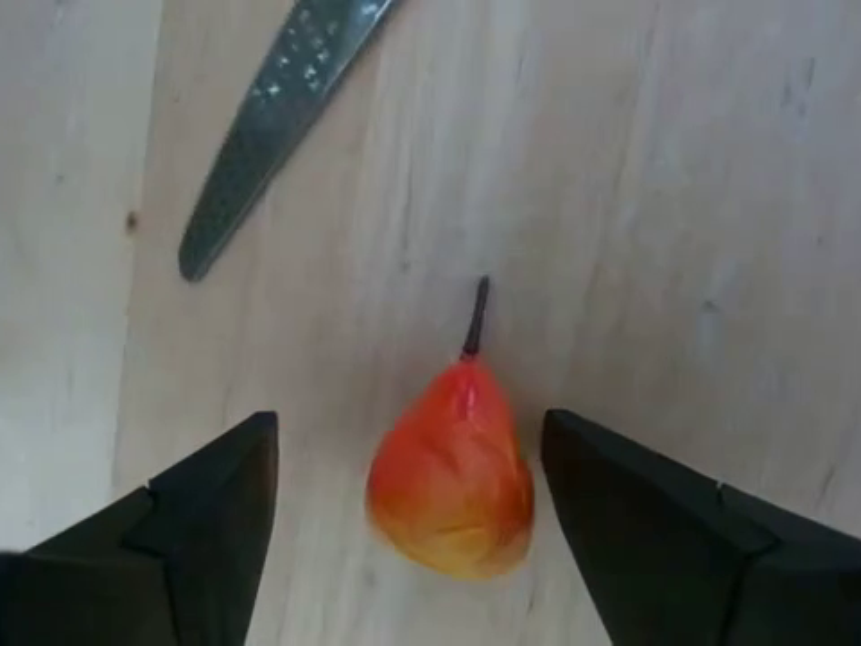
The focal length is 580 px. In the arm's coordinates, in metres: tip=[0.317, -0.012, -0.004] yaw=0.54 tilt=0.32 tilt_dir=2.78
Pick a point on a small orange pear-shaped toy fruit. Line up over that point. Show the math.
Small orange pear-shaped toy fruit: pixel (454, 471)
Spot straight below the gripper: (409, 430)
Error right in the image ≈ 0.009 m
Error up in the image ≈ 0.000 m
Image right, in the arm's axes = (cos(yaw), sin(yaw)) = (cos(0.54), sin(0.54)) = (0.858, 0.514)
Image up, in the arm's axes = (-sin(yaw), cos(yaw)) = (-0.514, 0.858)
Move = error right * image right + error up * image up = 0.009 * (0.858, 0.514) + 0.000 * (-0.514, 0.858) = (0.008, 0.005) m
New position = tip + move = (0.317, -0.012) + (0.008, 0.005) = (0.325, -0.007) m
Distance to move = sqrt(0.008^2 + 0.005^2) = 0.009 m
Lined up to begin with (within 0.02 m)? 0.009 < 0.02, so yes
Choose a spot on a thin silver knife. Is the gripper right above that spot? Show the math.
Thin silver knife: pixel (266, 126)
Spot straight below the gripper: (409, 430)
Error right in the image ≈ -0.028 m
Error up in the image ≈ 0.058 m
Image right, in the arm's axes = (cos(yaw), sin(yaw)) = (cos(0.54), sin(0.54)) = (0.858, 0.514)
Image up, in the arm's axes = (-sin(yaw), cos(yaw)) = (-0.514, 0.858)
Move = error right * image right + error up * image up = -0.028 * (0.858, 0.514) + 0.058 * (-0.514, 0.858) = (-0.054, 0.035) m
New position = tip + move = (0.317, -0.012) + (-0.054, 0.035) = (0.263, 0.023) m
Distance to move = sqrt((-0.054)^2 + 0.035^2) = 0.064 m
Lined up (within 0.02 m)? 0.064 >= 0.02, so no
